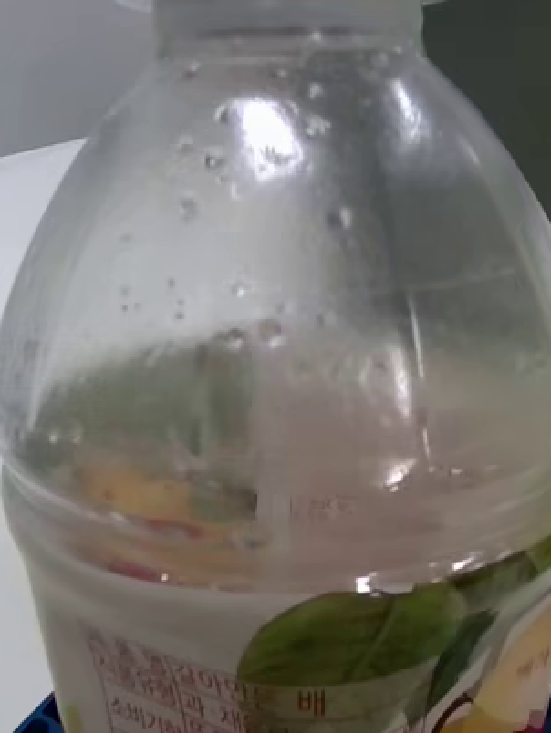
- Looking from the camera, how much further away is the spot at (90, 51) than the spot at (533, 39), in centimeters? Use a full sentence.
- Measured from the camera, the spot at (90, 51) sits behind the spot at (533, 39) by 62.9 centimeters.
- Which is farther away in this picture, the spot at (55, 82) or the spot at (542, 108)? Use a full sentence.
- Out of the spot at (55, 82) and the spot at (542, 108), the one further from the camera is the spot at (55, 82).
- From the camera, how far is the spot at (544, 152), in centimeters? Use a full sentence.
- The scene depth at the spot at (544, 152) is 28.1 centimeters.
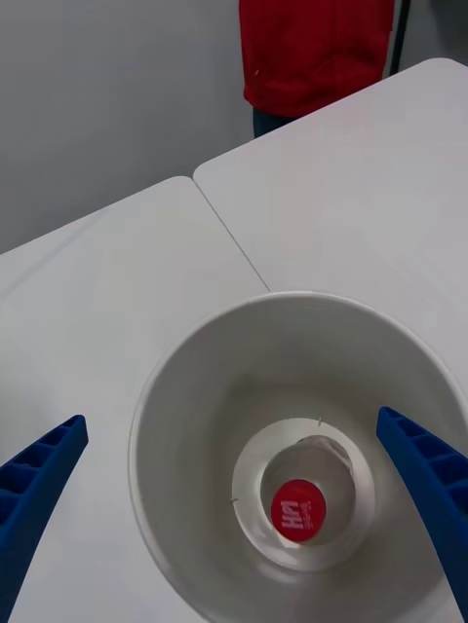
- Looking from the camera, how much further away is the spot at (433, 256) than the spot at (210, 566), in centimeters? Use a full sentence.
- Measured from the camera, the spot at (433, 256) sits behind the spot at (210, 566) by 28.7 centimeters.
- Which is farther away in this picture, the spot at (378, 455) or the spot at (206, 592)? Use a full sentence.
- Out of the spot at (378, 455) and the spot at (206, 592), the one further from the camera is the spot at (378, 455).
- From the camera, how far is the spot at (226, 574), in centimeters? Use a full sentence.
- The scene depth at the spot at (226, 574) is 26.8 centimeters.
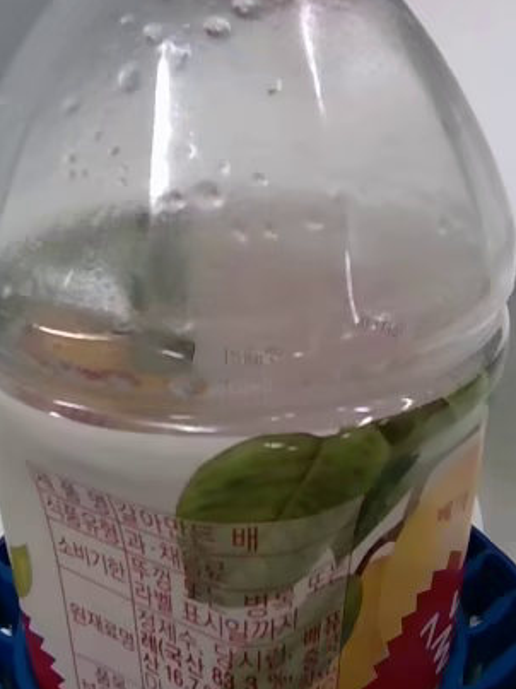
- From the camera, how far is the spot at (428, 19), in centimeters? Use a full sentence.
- The scene depth at the spot at (428, 19) is 69.8 centimeters.
